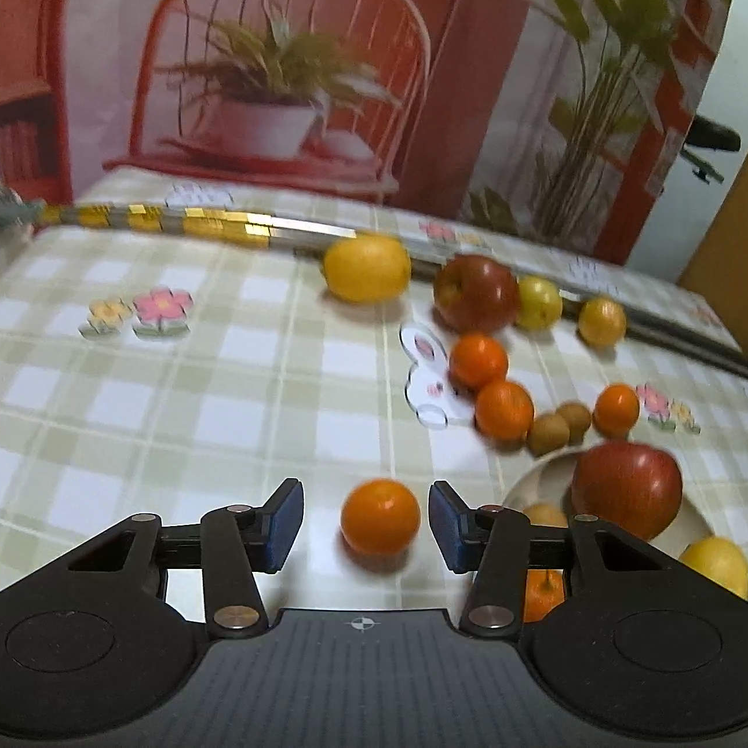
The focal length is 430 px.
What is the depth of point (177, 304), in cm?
27.9
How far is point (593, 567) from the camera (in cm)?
7.0
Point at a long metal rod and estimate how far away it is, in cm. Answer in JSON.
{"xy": [197, 218], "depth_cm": 33.0}
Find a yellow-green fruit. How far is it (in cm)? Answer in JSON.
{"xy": [539, 301], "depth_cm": 32.3}
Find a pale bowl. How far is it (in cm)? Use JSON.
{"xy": [532, 484], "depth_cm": 21.2}
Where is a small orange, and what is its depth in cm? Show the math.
Location: (380, 515)
Endpoints: (380, 478), (380, 555)
Size in the image = 555 − 478 = 77 px
Real size ≈ 3.3 cm
Depth = focal length × real size / size in the image = 430 × 3.3 / 77 = 18.4 cm
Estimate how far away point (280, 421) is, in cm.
23.5
